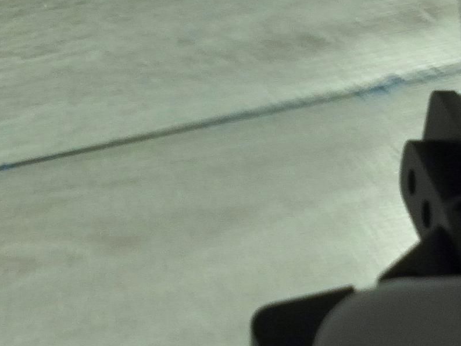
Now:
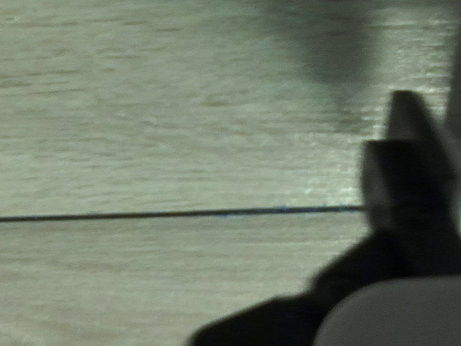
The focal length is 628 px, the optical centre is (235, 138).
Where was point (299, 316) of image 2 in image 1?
on the gripper
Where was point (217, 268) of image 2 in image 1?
[207, 168]
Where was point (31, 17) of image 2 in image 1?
[54, 3]
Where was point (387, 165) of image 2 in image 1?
on the gripper
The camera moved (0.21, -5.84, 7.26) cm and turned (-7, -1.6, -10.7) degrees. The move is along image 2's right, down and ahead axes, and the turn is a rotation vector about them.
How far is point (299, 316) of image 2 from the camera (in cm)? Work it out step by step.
In image 1: it moves with the camera, so can't triangulate
Estimated depth ≈ 10.2 cm
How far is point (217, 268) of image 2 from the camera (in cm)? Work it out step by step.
In image 1: (207, 168)
Lens distortion: small
With the camera's turn undone = (207, 168) rotated by (7, 1.6, 10.7) degrees = (227, 88)
Disparity in y = 88 − 268 = -180 px
Pixels from centre = 88 − 138 = -50 px
Depth = (focal length × move down − pixels from centre × move ahead) / disparity = (628 × (-5.84) − (-50) × 7.26) / (-180) = (-3667.52 − (-363)) / (-180) = -3304.52 / (-180) = 18.4 cm
